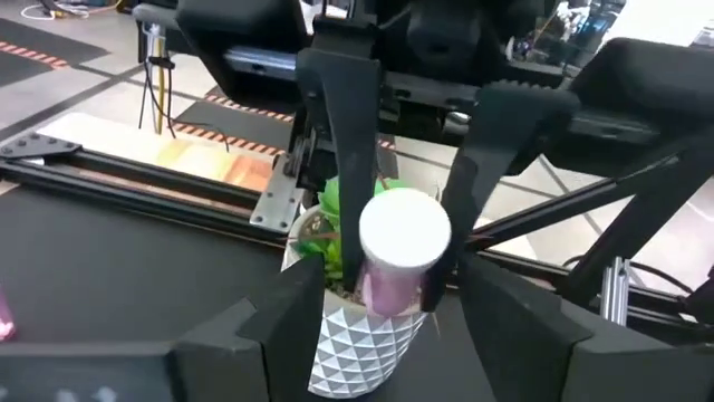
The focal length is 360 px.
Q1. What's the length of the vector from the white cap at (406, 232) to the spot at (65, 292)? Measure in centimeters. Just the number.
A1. 36.0

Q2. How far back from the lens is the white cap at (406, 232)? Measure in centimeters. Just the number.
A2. 9.9

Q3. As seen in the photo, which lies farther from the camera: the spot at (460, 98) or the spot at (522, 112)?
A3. spot at (460, 98)

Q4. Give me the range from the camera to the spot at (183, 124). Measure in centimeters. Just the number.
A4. 211.4

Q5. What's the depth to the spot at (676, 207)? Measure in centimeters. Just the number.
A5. 38.3

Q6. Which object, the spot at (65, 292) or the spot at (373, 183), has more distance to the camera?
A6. spot at (65, 292)

